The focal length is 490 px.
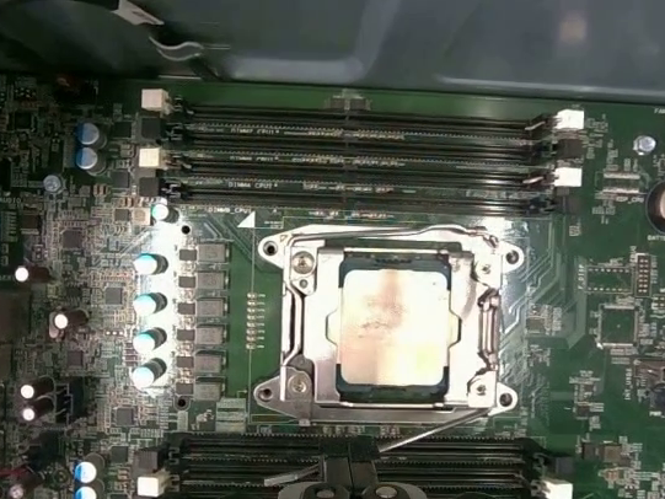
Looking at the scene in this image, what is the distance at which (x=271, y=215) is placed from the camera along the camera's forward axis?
0.620ft

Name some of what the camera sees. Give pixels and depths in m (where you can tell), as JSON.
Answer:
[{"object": "thin wire lever", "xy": [411, 439]}, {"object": "cpu", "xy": [398, 327], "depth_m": 0.183}, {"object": "motherboard socket", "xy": [295, 341], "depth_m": 0.183}]

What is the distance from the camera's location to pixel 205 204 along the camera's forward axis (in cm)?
18.6

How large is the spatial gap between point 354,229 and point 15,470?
0.15 metres

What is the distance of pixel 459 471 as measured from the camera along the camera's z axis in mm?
189

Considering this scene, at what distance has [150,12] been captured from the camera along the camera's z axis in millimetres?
149

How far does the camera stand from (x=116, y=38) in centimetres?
16.0

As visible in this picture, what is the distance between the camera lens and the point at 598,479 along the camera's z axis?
19.6 cm

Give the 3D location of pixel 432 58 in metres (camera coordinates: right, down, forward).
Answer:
(0.034, -0.066, 0.171)

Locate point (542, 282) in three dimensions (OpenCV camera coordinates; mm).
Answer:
(84, 13, 196)

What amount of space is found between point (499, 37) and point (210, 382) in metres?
0.15

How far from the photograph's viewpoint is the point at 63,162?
184 millimetres

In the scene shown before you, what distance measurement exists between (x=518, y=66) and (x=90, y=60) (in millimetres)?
153

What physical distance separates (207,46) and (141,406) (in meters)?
0.14

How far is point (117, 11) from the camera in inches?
5.55
